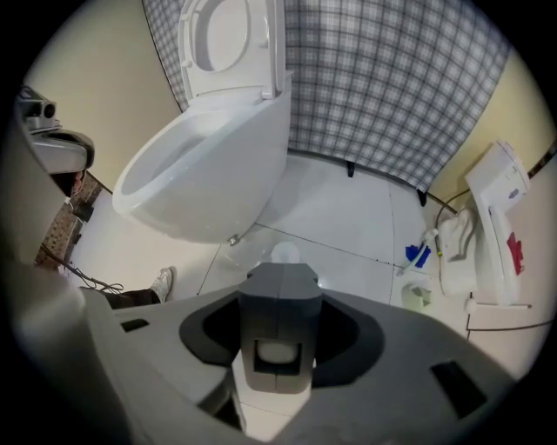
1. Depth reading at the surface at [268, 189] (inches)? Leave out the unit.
21.4
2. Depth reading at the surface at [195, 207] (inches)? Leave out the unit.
10.2
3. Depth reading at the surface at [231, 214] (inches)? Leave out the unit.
14.8
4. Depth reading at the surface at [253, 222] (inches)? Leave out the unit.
21.5
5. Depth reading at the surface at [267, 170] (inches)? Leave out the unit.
18.0
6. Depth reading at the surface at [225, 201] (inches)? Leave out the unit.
12.8
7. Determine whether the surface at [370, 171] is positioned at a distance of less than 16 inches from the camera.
No.
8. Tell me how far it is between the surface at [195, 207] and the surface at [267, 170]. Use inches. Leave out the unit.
11.3
